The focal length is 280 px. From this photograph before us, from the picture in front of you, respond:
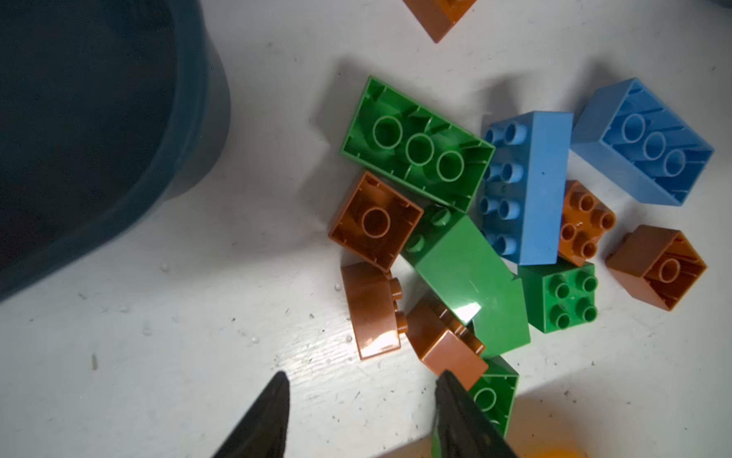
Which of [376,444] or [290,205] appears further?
[376,444]

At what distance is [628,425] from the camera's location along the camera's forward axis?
0.203m

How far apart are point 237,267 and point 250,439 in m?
0.086

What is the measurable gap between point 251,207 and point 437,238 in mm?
89

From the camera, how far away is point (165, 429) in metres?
0.146

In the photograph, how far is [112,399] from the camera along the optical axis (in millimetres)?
139

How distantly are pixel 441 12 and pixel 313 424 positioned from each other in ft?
0.678

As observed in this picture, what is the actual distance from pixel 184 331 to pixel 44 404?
0.239ft

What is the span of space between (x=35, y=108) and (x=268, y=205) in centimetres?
9.8

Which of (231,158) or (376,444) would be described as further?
(376,444)

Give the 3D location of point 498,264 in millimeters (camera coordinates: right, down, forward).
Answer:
(60, 15, 127)

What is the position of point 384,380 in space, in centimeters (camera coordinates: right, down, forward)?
(1.0, 8.3, 16.3)

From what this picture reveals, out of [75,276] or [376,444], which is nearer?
[75,276]

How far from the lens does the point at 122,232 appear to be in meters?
0.068

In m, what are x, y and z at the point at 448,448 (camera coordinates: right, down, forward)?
(0.025, 0.062, 0.085)

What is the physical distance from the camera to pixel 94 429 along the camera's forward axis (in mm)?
140

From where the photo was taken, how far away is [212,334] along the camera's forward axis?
0.465 feet

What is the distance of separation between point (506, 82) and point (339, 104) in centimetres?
8.8

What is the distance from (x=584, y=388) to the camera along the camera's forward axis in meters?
0.190

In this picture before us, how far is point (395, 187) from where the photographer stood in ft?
0.468

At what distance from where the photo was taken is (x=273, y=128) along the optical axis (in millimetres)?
130
